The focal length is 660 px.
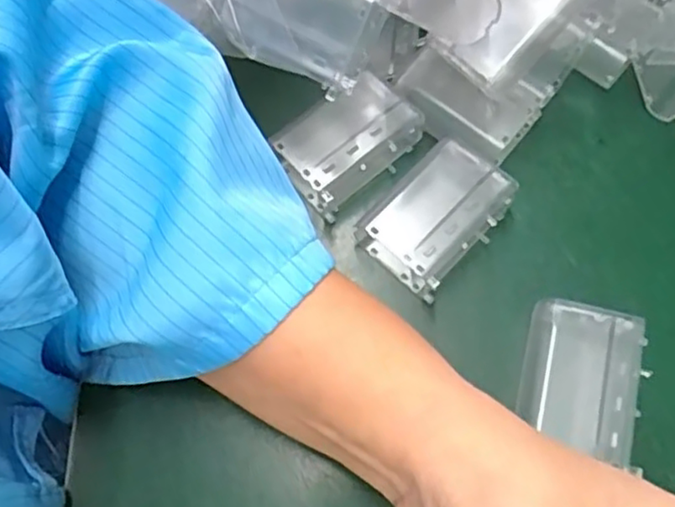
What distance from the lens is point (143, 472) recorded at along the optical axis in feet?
0.82

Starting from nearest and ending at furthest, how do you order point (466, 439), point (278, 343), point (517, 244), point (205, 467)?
point (466, 439) < point (278, 343) < point (205, 467) < point (517, 244)

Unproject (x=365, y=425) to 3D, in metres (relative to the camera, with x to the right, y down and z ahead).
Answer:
(0.008, 0.049, 0.190)

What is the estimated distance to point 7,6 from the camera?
0.598ft

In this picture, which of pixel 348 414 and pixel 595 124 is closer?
pixel 348 414

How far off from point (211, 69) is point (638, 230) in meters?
0.18

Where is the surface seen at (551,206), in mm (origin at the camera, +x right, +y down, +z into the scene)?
(91, -20, 281)

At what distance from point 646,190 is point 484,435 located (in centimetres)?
16.2

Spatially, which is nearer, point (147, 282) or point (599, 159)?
point (147, 282)

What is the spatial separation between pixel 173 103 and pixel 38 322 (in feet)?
0.27

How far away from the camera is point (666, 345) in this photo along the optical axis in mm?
260

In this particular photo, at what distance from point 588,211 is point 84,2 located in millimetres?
211

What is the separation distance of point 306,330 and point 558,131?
16.3 cm

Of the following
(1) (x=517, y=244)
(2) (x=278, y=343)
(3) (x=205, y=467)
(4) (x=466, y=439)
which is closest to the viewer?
(4) (x=466, y=439)

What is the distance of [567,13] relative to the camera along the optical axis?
0.838 feet

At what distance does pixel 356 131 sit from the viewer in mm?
273

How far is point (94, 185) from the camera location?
21.5 centimetres

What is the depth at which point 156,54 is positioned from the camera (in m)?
0.22

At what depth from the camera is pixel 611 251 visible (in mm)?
274

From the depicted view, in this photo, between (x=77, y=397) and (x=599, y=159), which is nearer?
(x=77, y=397)

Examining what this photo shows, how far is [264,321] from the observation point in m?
0.20

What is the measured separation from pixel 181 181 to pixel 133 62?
46 millimetres

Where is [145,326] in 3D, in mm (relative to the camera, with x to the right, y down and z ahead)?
(-58, 22, 201)
